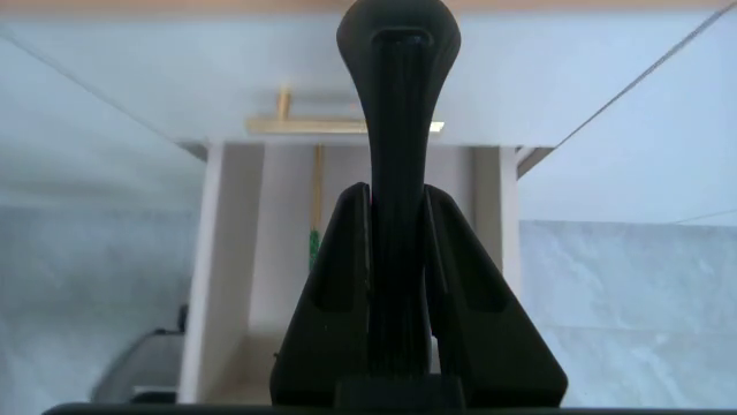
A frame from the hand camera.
(1) Can you tell how much farther the camera is from the spot at (678,276) than from the spot at (395,168), in inches? Reply in plain English.
Solution: by 27.1 inches
(2) Can you tell how much farther the camera is from the spot at (638,309) than from the spot at (397,160), in inches? Reply in plain English.
Solution: by 27.0 inches
(3) How far is the spot at (395,168) to the spot at (678,276), in inches? Reply in plain English.
Solution: The distance is about 38.0 inches.
(4) Give me the depth of the spot at (131,229). Measure in inches. Reply in plain English.
Solution: Approximately 34.7 inches.
